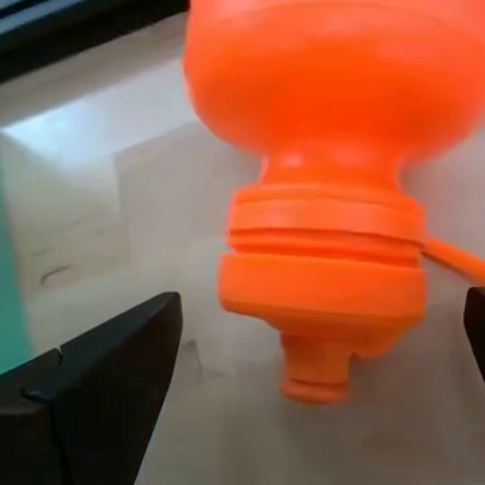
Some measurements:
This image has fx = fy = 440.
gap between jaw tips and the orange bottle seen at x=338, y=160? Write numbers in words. Four centimetres
